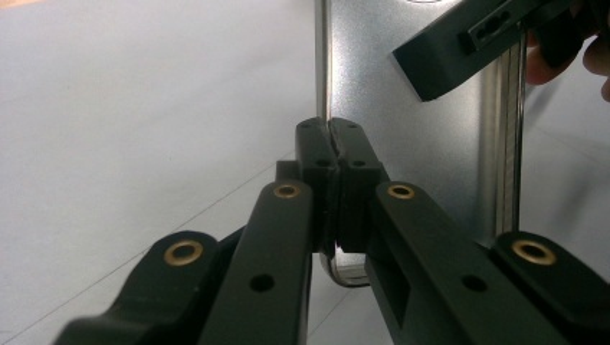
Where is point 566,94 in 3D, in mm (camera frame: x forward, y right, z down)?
(317, 267, -81)

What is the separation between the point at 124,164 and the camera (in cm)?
20.3

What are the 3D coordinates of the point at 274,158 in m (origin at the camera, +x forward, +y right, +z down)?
(0.220, -0.022, -0.010)

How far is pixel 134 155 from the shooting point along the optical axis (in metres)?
0.208

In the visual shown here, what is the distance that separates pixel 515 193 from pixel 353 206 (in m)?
0.095

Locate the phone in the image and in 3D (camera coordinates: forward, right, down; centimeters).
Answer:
[423, 144], at (12.9, 4.9, -1.2)

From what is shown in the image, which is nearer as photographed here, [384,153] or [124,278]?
[384,153]

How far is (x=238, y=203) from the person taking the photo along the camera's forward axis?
19.6 centimetres

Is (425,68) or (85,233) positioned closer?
(425,68)

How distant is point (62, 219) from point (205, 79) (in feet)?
0.483

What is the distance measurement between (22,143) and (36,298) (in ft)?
0.364

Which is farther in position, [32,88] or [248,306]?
[32,88]

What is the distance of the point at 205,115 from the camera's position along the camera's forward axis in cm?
23.8

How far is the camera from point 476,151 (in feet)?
0.433

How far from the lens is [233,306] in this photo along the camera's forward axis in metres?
0.045

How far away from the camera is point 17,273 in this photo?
157 mm

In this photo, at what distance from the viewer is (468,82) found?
13.0cm

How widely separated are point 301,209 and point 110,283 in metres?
0.142
